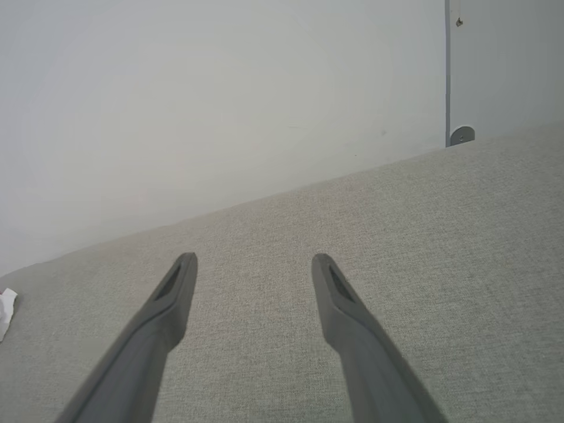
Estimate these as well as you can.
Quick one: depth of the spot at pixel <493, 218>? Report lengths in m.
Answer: 0.239
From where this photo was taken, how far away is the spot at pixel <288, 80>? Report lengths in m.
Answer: 0.489
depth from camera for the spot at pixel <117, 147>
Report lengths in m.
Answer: 0.547
